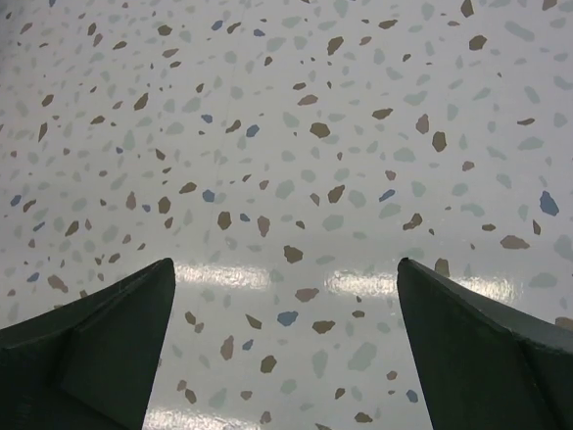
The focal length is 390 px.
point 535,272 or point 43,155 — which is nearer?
point 535,272

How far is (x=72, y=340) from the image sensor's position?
8.0 cm

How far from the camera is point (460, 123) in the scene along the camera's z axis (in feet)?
1.153

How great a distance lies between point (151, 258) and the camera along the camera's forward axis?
0.382m

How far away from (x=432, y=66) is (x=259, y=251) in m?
0.246

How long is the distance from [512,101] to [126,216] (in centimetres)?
39.1

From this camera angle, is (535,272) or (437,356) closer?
(437,356)

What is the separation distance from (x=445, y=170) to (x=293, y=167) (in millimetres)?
139

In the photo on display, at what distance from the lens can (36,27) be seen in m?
0.538

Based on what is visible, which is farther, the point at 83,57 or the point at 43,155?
the point at 83,57

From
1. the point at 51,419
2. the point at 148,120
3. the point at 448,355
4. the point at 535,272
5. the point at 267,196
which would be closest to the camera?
the point at 51,419

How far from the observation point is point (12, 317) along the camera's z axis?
1.306 ft

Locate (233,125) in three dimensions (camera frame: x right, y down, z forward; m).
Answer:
(-0.056, -0.094, 0.409)

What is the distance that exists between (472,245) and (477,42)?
0.203 m

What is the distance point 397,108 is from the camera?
37.1 cm

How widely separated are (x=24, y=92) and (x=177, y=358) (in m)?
0.410

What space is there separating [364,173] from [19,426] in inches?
12.74

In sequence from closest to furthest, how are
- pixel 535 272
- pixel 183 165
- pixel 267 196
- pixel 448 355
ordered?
pixel 448 355
pixel 535 272
pixel 267 196
pixel 183 165

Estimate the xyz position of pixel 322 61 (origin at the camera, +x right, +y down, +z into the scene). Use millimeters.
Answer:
(38, -162, 408)

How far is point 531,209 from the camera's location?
314 millimetres

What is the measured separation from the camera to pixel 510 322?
85 mm

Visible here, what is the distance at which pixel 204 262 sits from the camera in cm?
36.7

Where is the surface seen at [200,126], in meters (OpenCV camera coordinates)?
(-0.093, -0.095, 0.418)
